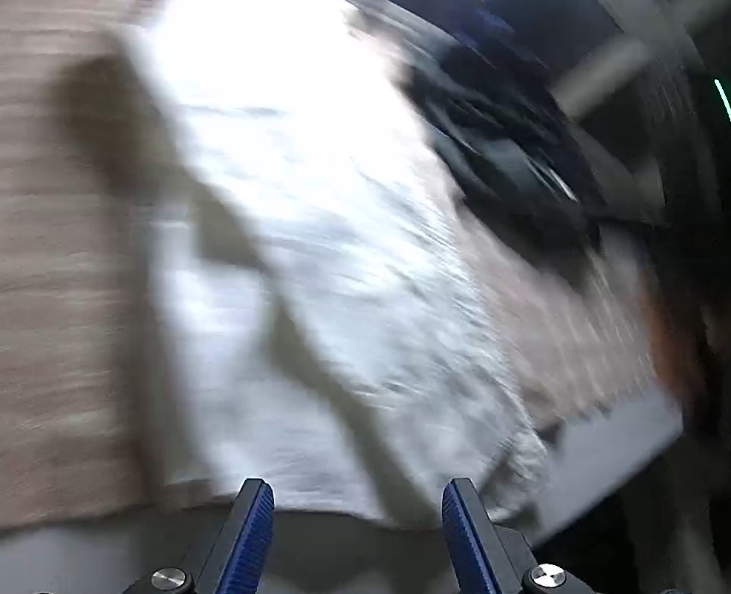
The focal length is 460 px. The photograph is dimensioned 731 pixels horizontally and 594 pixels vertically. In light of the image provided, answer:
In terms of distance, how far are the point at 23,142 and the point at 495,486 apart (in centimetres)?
37.4

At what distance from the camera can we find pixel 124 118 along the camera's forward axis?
0.845 feet

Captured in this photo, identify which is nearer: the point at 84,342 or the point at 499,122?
the point at 84,342

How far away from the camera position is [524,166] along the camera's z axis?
47.4cm

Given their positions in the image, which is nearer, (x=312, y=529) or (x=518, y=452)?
(x=312, y=529)

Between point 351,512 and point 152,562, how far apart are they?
10.5cm

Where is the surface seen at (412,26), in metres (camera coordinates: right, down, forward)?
(0.085, -0.498, 0.722)

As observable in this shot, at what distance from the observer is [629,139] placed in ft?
3.804

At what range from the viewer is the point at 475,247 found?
16.45 inches

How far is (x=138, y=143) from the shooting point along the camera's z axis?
10.00 inches

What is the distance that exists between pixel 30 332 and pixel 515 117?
1.800 ft

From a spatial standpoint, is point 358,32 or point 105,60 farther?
point 358,32

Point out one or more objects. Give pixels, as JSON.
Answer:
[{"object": "long white garment", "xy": [306, 254]}]

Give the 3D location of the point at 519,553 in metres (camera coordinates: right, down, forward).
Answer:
(0.033, 0.052, 0.080)

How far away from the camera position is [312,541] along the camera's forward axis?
0.638 feet

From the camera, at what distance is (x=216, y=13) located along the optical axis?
326 mm

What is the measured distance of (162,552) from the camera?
14.9cm

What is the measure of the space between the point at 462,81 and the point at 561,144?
194mm
